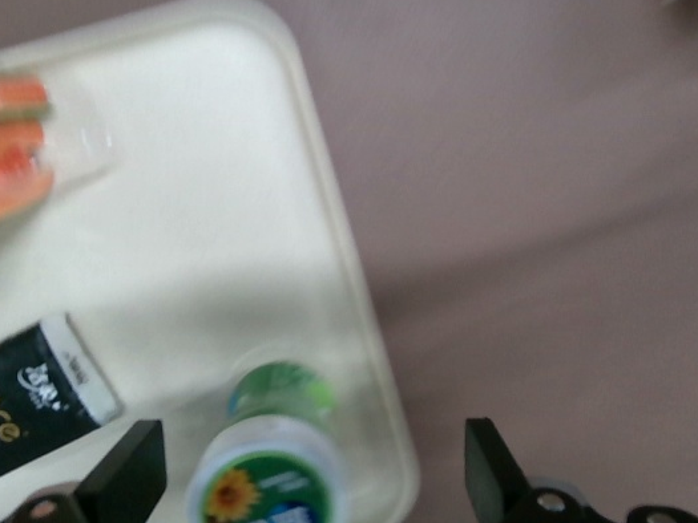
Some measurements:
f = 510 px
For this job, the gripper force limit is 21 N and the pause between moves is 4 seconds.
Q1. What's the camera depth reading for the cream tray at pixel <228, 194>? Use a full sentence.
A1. The depth of the cream tray at pixel <228, 194> is 24 centimetres.

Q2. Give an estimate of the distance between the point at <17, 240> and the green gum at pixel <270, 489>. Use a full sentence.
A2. As the crow flies, the point at <17, 240> to the green gum at pixel <270, 489> is 17 centimetres.

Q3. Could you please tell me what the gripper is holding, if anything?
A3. The gripper does not appear to be holding anything.

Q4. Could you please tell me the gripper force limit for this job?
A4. It is 21 N.

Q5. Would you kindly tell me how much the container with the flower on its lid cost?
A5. Sorry, I can't tell its price.

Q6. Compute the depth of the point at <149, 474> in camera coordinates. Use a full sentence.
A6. The point at <149, 474> lies at roughly 13 centimetres from the camera.

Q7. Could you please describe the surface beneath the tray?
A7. A plain, brownish-mauve surface.

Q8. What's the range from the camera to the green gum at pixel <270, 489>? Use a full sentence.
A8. Seen from the camera, the green gum at pixel <270, 489> lies at a depth of 17 centimetres.

